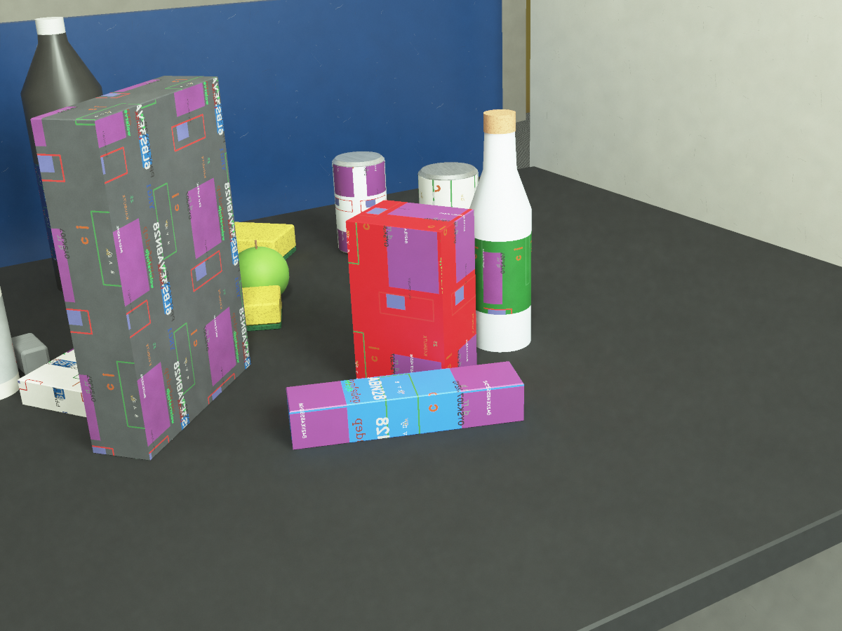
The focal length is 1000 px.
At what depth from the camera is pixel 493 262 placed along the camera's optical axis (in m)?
0.949

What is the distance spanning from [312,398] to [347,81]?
2.847 ft

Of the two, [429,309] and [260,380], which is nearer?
[429,309]

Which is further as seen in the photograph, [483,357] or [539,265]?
[539,265]

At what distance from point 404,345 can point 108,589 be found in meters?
0.333

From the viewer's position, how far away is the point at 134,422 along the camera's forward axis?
0.803 meters

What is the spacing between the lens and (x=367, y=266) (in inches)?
34.28

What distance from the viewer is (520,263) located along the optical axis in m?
0.954

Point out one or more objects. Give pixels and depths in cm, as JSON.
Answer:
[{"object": "plug", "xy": [29, 353], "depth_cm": 96.4}]

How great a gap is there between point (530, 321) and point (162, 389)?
0.369 metres

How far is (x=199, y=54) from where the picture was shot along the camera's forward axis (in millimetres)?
1445

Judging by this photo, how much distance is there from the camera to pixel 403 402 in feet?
2.703

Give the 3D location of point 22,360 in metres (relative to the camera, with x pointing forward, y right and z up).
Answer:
(0.965, -0.387, -0.044)

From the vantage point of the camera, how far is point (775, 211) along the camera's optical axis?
123.6 centimetres

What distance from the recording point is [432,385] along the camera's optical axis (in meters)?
0.842

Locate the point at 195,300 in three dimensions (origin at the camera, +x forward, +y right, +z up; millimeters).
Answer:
(864, -196, 13)

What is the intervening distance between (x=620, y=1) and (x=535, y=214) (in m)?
0.320

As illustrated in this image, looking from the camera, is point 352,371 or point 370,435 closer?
point 370,435
